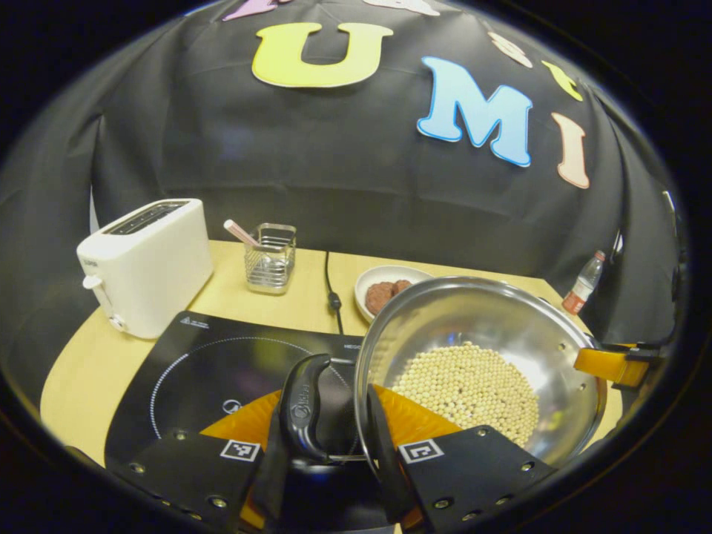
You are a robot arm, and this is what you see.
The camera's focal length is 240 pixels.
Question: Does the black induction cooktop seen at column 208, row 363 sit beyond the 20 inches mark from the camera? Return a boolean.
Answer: False

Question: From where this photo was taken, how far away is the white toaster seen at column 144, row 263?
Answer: 8.5 inches.

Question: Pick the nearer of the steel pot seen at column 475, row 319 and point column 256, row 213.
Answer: The steel pot seen at column 475, row 319.

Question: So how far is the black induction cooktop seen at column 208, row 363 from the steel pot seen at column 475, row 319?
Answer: 12.2 inches.

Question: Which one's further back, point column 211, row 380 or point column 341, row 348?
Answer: Point column 341, row 348.

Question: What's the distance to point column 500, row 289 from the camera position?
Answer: 9.6 inches.

